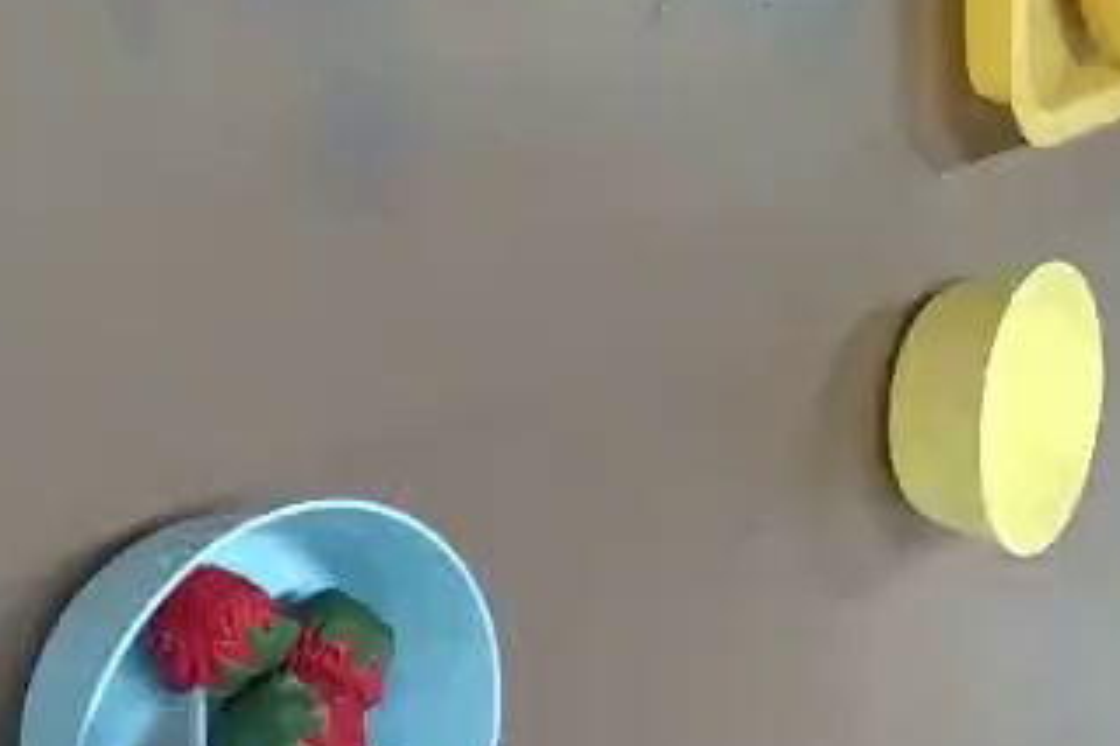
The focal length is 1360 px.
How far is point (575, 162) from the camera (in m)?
0.399
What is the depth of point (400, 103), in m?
0.349
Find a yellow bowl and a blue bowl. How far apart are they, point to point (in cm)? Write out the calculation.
Yellow bowl: at (1034, 446), depth ≈ 58.8 cm
Blue bowl: at (418, 593), depth ≈ 33.6 cm
Offset across the image ≈ 26.9 cm
Depth offset = 58.8 - 33.6 = 25.2 cm
Straight-line distance = √(offset across the image² + depth offset²) = √(26.9² + 25.2²) = 36.9 cm
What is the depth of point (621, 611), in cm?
44.9
